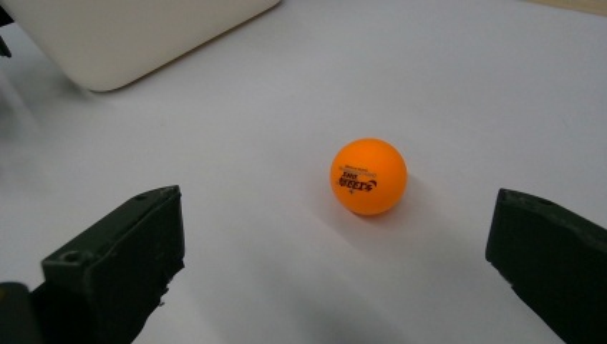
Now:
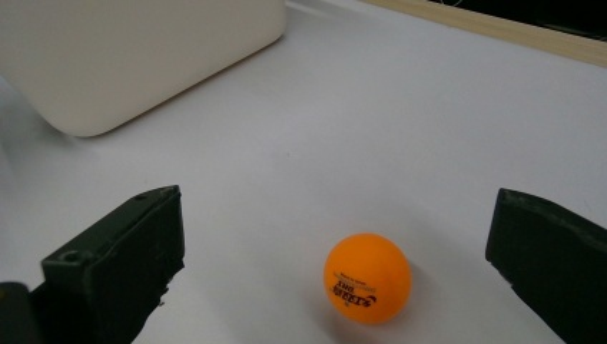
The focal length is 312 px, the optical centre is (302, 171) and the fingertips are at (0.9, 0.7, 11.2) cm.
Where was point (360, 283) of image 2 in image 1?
[362, 170]
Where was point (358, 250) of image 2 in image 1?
[360, 148]
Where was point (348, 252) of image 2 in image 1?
[352, 151]
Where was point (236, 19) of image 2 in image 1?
out of view
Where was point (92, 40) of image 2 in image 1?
out of view
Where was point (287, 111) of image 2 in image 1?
[289, 62]
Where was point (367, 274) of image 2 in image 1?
[368, 165]
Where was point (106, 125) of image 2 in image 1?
[121, 80]
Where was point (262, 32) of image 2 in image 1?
out of view
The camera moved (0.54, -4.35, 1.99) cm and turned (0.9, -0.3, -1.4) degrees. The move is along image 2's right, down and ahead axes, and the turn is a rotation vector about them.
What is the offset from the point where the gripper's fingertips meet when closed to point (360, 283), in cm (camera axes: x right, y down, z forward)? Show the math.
Same point in image 1: (362, 170)
Lens distortion: small
With the camera's turn undone = (362, 170) rotated by (-0.9, 0.3, 1.4) degrees = (364, 176)
Disparity in y = 176 - 283 = -107 px
Pixels from centre = 176 - 171 = 5 px
Depth = (focal length * move down - pixels from centre * move ahead) / disparity = (312 * (-4.35) - 5 * 1.99) / (-107) = (-1357.2 - 9.95) / (-107) = -1367.15 / (-107) = 12.8 cm
Right of the camera = (x - centre x) * depth / focal length = (360 - 302) * 12.8 / 312 = 2.4 cm
Down from the camera = (y - centre y) * depth / focal length = (283 - 171) * 12.8 / 312 = 4.6 cm
From the fingertips = (right, down, depth) - fingertips = (2.4, 4.6, 12.8) - (0.9, 0.7, 11.2) = (1.5, 3.9, 1.6) cm
Would the fingertips close on that exact spot? no
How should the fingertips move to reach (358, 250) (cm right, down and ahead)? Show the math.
Same point in image 1: (360, 148)
Lens distortion: small
With the camera's turn undone = (360, 148) rotated by (-0.9, 0.3, 1.4) degrees = (362, 154)
Disparity in y = 154 - 250 = -96 px
Pixels from centre = 154 - 171 = -17 px
Depth = (focal length * move down - pixels from centre * move ahead) / disparity = (312 * (-4.35) - (-17) * 1.99) / (-96) = (-1357.2 - (-33.83)) / (-96) = -1323.37 / (-96) = 13.8 cm
Right of the camera = (x - centre x) * depth / focal length = (358 - 302) * 13.8 / 312 = 2.5 cm
Down from the camera = (y - centre y) * depth / focal length = (250 - 171) * 13.8 / 312 = 3.5 cm
From the fingertips = (right, down, depth) - fingertips = (2.5, 3.5, 13.8) - (0.9, 0.7, 11.2) = (1.6, 2.8, 2.6) cm
Would the fingertips close on that exact spot? no
